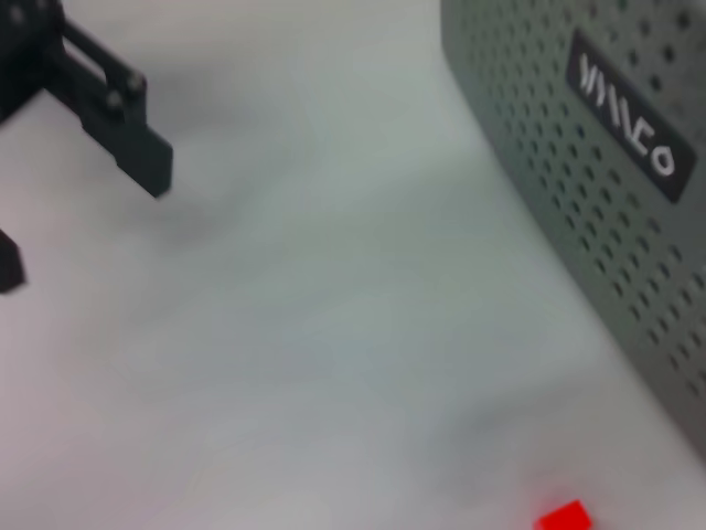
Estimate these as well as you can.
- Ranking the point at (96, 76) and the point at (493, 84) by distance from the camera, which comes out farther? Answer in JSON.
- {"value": "point at (493, 84)"}
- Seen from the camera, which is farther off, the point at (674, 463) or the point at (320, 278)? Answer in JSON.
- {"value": "point at (320, 278)"}
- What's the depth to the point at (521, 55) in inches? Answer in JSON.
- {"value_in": 9.6}
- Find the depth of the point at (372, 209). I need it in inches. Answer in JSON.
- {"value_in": 12.3}
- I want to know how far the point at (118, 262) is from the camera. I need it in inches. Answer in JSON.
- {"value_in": 12.2}
